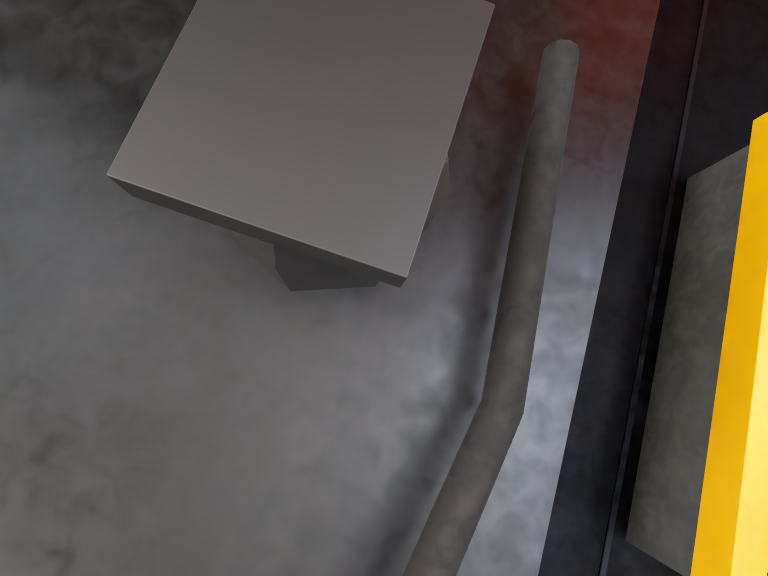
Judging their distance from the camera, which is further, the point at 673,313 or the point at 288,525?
the point at 673,313

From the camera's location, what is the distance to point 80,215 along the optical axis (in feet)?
2.121

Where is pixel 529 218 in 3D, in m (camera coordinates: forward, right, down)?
(0.609, 0.218, -0.104)

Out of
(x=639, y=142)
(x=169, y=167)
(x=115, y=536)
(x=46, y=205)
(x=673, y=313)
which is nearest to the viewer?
(x=169, y=167)

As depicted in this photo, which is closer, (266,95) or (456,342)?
(266,95)

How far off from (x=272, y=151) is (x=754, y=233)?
0.757m

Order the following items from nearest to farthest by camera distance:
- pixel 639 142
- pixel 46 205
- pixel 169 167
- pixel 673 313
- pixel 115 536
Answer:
1. pixel 169 167
2. pixel 115 536
3. pixel 46 205
4. pixel 673 313
5. pixel 639 142

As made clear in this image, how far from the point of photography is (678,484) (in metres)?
0.665

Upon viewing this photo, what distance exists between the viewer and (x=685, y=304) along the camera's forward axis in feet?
2.551

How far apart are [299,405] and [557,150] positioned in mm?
562

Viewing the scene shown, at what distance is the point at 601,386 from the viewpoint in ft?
2.567

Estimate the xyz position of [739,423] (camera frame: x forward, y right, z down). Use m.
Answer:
(0.580, 0.507, 0.193)

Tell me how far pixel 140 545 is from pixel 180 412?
0.182m

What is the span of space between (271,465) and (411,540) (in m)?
0.236

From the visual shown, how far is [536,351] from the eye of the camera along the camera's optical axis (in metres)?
0.679

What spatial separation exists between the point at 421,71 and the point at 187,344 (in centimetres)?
50.5

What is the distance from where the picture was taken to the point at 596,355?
79.3 cm

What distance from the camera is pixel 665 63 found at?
3.103 feet

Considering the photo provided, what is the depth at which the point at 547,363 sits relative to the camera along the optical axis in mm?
677

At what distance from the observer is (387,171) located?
41.0 cm

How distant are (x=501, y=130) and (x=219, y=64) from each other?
517 mm

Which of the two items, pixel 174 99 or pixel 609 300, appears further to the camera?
pixel 609 300

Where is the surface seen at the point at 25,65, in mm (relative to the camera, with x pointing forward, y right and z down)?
(684, -603, -374)
